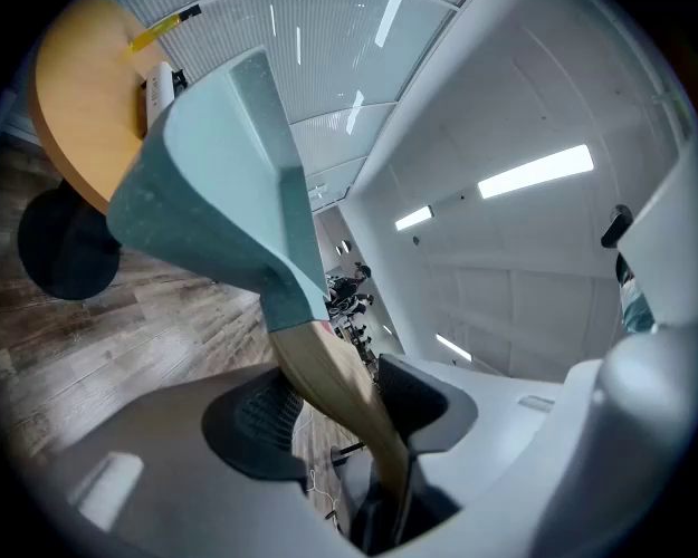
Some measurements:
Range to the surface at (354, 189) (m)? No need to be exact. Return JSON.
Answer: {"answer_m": 3.6}
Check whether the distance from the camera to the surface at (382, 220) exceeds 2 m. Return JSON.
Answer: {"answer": true}
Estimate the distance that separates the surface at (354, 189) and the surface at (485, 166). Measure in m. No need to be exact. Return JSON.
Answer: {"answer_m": 2.7}
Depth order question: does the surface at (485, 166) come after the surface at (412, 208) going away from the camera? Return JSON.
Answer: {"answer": false}
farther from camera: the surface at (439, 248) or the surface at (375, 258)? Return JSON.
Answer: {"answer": "surface at (375, 258)"}
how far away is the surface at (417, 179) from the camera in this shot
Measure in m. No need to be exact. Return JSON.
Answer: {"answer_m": 2.7}
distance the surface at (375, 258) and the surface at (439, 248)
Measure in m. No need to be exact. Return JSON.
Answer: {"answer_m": 1.9}
